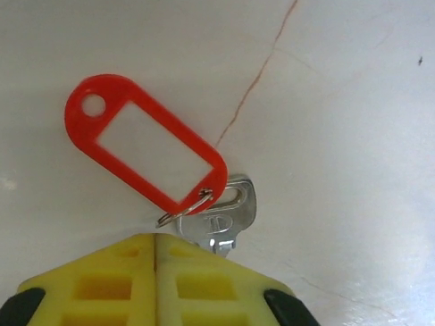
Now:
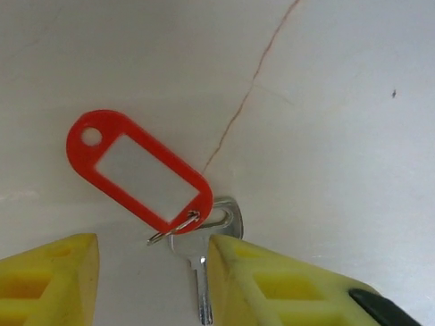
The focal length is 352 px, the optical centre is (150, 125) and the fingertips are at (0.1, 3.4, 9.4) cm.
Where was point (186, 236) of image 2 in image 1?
[197, 218]
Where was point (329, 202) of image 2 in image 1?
[346, 178]
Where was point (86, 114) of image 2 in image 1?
[87, 79]
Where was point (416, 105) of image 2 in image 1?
out of view
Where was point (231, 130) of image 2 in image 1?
[248, 100]
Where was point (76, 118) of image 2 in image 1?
[76, 84]
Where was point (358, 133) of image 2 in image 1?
[380, 103]
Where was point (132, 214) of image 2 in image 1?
[139, 194]
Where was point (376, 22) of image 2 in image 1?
out of view
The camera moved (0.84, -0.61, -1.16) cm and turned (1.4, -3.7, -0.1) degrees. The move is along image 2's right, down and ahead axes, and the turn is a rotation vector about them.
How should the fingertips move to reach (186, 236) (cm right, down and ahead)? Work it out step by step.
In image 1: (197, 218)
Lens distortion: small
Corrected for the turn = (197, 218) rotated by (-1.4, 3.7, 0.1) degrees = (221, 228)
Disparity in x = 221 − 186 = 35 px
Pixels from centre = 221 − 150 = 71 px
Depth = (focal length × move right − pixels from centre × move ahead) ÷ disparity = (352 × 0.84 − 71 × (-1.16)) ÷ 35 = (295.68 − (-82.36)) ÷ 35 = 378.04 ÷ 35 = 10.8 cm
Right of the camera = (x − centre x) × depth ÷ focal length = (186 − 150) × 10.8 ÷ 352 = 1.1 cm
Down from the camera = (y − centre y) × depth ÷ focal length = (236 − 125) × 10.8 ÷ 352 = 3.4 cm
From the fingertips = (right, down, depth) − fingertips = (1.1, 3.4, 10.8) − (0.1, 3.4, 9.4) = (1.0, 0.0, 1.4) cm
Between the fingers? maybe
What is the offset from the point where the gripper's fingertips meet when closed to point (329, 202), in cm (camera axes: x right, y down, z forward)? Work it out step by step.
In image 1: (346, 178)
Lens distortion: small
Corrected for the turn = (346, 178) rotated by (-1.4, 3.7, 0.1) degrees = (378, 189)
Disparity in x = 378 − 329 = 49 px
Pixels from centre = 378 − 150 = 228 px
Depth = (focal length × move right − pixels from centre × move ahead) ÷ disparity = (352 × 0.84 − 228 × (-1.16)) ÷ 49 = (295.68 − (-264.48)) ÷ 49 = 560.16 ÷ 49 = 11.4 cm
Right of the camera = (x − centre x) × depth ÷ focal length = (329 − 150) × 11.4 ÷ 352 = 5.8 cm
Down from the camera = (y − centre y) × depth ÷ focal length = (202 − 125) × 11.4 ÷ 352 = 2.5 cm
From the fingertips = (right, down, depth) − fingertips = (5.8, 2.5, 11.4) − (0.1, 3.4, 9.4) = (5.7, -0.9, 2.0) cm
Between the fingers? no
